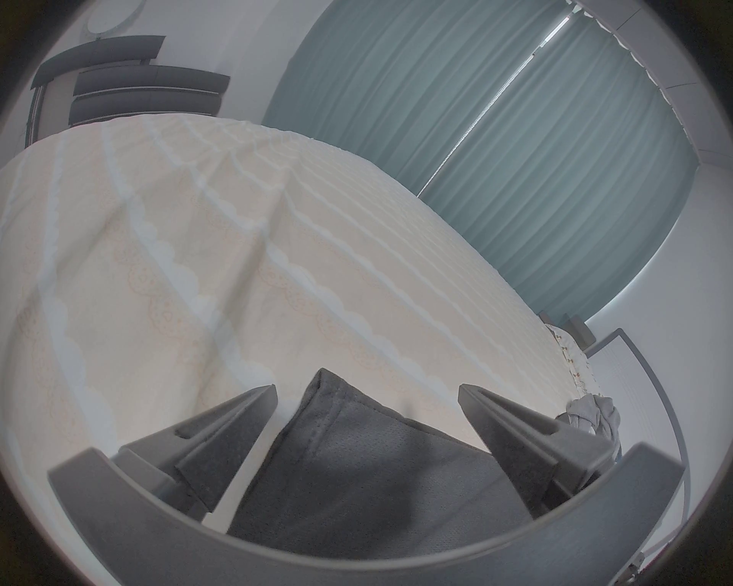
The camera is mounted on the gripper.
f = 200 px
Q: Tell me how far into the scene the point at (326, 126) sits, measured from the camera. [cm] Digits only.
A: 129.5
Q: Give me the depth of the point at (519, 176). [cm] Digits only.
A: 95.2
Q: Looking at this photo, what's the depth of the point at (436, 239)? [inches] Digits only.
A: 19.3
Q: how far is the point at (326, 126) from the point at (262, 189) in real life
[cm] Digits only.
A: 167.1
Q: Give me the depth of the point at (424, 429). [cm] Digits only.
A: 11.3
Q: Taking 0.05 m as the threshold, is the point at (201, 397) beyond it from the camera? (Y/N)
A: Y
